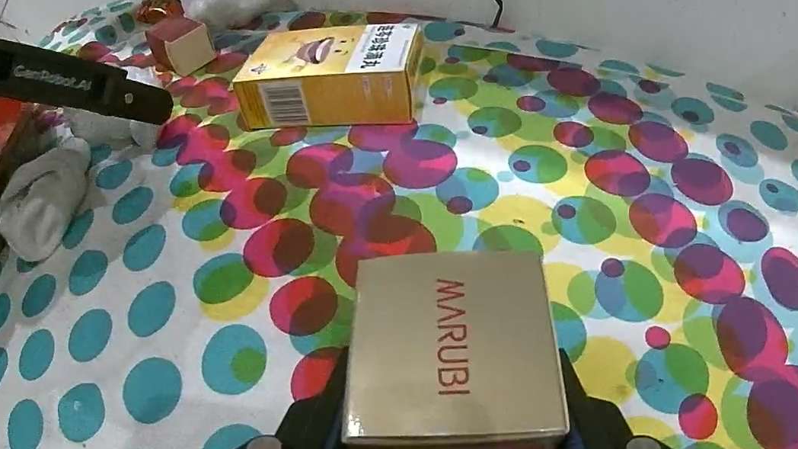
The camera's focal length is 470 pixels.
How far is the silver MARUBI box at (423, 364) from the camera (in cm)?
9.4
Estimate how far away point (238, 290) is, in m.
0.154
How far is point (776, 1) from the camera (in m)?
0.188
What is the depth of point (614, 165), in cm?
19.0
